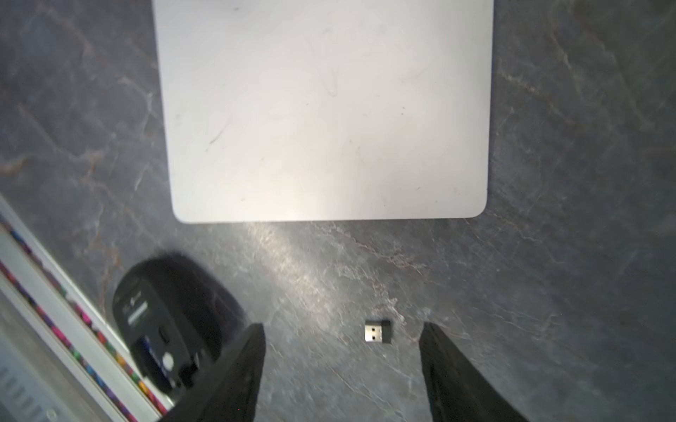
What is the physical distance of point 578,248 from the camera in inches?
6.36

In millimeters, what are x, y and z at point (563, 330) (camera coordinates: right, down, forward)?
(159, 84, 168)

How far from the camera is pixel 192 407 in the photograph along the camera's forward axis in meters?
0.060

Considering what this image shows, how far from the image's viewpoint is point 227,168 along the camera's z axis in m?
0.159

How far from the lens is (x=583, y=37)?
0.483ft

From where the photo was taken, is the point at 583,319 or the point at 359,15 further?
the point at 583,319

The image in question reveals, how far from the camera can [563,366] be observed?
0.171 metres

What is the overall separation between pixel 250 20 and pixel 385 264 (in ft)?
0.578

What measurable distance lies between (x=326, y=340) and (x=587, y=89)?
0.778 ft

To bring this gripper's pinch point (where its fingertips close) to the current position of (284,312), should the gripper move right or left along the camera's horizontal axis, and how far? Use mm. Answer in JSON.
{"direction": "left", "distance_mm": 43}

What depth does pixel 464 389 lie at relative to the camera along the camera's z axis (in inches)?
2.64

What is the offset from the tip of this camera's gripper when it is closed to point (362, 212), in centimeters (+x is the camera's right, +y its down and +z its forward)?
(1.4, -4.6, 6.1)

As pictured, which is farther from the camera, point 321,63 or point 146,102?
point 146,102

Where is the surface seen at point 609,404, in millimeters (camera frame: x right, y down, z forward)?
(196, 136, 172)

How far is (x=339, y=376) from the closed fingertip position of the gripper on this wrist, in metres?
0.115

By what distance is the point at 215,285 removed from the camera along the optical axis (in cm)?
18.3

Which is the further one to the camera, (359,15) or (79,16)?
(79,16)

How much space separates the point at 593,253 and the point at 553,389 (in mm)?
98

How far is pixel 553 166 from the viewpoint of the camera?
0.157 metres

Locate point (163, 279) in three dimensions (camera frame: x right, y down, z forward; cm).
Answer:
(-12.2, 4.8, 16.4)

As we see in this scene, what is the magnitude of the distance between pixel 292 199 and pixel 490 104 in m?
0.143

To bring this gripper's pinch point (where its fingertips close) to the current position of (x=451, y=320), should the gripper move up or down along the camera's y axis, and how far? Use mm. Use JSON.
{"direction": "down", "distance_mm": 28}

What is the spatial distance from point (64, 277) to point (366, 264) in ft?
0.794

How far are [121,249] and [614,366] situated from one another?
1.230 ft

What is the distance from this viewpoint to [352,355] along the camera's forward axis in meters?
0.181
